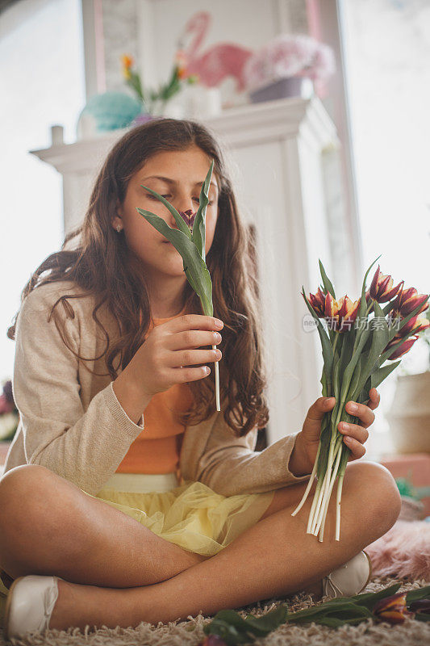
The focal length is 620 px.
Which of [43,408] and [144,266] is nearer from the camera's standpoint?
[43,408]

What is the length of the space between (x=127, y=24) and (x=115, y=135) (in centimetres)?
84

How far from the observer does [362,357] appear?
0.91 m

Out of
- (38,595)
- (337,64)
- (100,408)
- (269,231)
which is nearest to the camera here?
(38,595)

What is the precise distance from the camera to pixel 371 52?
246 centimetres

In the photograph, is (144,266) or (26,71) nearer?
(144,266)

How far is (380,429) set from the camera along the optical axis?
7.68 ft

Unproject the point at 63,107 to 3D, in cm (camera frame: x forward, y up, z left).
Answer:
(290, 100, 71)

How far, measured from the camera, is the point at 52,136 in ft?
7.75

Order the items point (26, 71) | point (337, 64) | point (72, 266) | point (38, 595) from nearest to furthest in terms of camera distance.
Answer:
point (38, 595) < point (72, 266) < point (337, 64) < point (26, 71)

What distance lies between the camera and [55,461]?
940 mm

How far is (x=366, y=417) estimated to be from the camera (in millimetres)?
923

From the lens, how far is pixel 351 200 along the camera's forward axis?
247 cm

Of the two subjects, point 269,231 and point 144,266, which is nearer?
point 144,266

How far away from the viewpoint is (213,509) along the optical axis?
1.08 m

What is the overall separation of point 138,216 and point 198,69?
1.66 meters

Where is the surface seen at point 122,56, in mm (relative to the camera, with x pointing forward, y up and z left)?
(2730, 1170, 407)

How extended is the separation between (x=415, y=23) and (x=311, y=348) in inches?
53.7

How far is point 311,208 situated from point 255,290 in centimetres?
74

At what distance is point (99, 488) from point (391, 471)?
4.11 ft

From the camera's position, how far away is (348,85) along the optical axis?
2.52m

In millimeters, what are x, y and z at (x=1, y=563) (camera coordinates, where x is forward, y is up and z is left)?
(883, -341, 303)

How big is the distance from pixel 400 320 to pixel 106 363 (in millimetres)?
536
